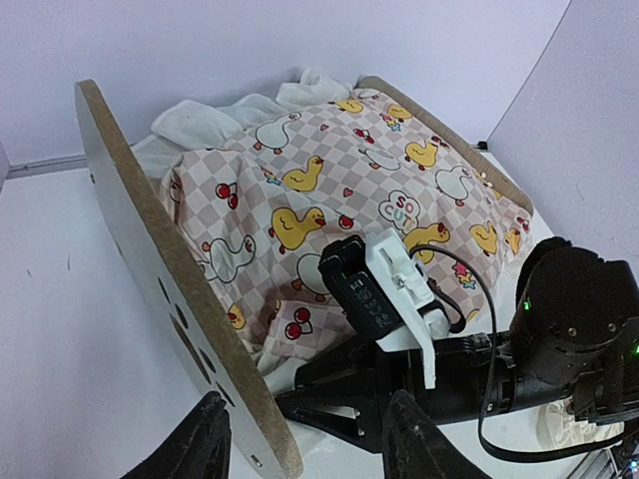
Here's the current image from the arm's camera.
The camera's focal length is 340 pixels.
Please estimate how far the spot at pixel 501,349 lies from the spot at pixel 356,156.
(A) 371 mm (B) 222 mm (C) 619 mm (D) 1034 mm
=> (B) 222 mm
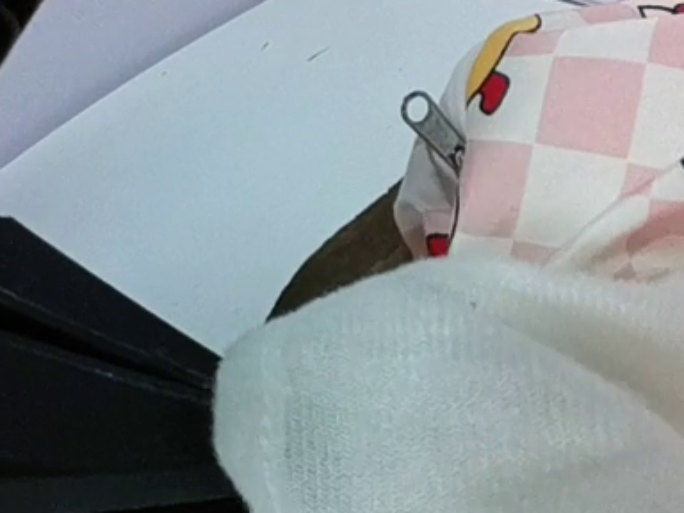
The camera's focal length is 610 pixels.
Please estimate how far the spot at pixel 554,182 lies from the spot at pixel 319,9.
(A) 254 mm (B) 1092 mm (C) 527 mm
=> (C) 527 mm
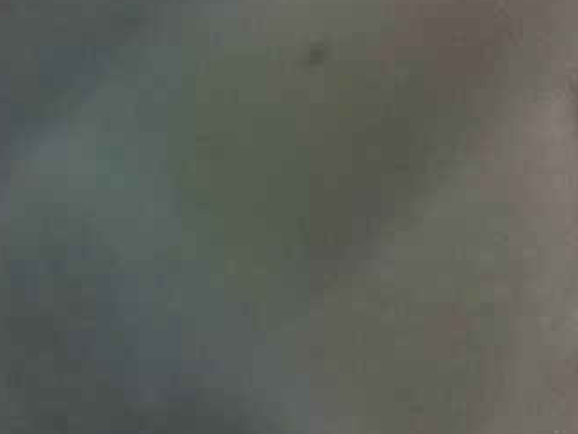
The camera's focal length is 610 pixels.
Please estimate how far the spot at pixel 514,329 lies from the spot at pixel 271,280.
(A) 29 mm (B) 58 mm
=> (B) 58 mm
